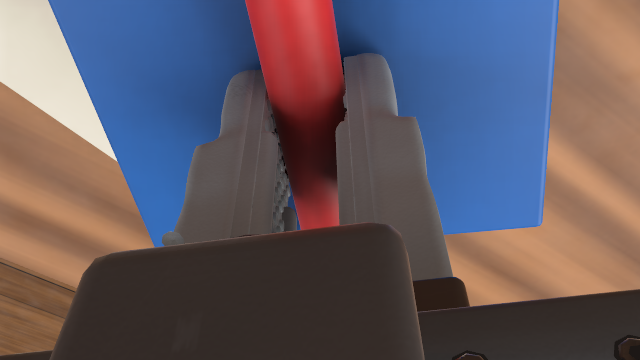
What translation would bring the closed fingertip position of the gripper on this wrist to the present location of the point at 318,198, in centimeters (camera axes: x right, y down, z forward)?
(0.1, 2.3, -0.8)

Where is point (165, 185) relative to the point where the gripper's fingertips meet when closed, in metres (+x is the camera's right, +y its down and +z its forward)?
(-0.044, 0.020, 0.019)

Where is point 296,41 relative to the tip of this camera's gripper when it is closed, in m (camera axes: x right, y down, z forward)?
(-0.004, -0.010, -0.034)

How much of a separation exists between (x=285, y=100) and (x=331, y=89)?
0.01 meters

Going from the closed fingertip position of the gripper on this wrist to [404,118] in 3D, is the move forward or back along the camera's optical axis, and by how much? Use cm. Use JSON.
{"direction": "back", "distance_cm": 3.5}

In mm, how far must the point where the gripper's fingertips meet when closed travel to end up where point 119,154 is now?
58

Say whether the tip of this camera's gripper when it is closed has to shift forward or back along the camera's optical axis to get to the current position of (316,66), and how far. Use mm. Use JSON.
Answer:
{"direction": "back", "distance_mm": 30}

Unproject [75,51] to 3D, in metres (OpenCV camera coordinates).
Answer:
(-0.061, -0.032, 0.152)

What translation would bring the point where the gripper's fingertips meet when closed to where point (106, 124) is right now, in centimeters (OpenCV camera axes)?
(-5.7, 0.3, 0.8)

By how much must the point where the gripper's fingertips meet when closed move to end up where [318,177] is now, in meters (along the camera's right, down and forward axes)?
(0.001, 0.018, -0.013)

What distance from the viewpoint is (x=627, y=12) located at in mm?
268

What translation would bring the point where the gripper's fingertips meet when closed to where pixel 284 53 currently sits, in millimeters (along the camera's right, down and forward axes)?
(-6, -8, -32)

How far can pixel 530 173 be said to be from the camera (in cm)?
16.8

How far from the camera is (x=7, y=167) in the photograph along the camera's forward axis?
32.3cm

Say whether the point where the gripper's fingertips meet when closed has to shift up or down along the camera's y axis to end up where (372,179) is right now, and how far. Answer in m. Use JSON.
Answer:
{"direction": "down", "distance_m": 0.018}

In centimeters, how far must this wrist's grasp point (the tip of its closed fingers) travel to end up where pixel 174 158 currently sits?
4.4

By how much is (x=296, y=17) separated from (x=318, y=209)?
1.99 inches

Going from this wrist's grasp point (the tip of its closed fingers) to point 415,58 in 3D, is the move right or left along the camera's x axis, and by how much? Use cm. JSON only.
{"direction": "right", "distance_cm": 2.5}

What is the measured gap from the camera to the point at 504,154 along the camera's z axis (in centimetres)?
16.5
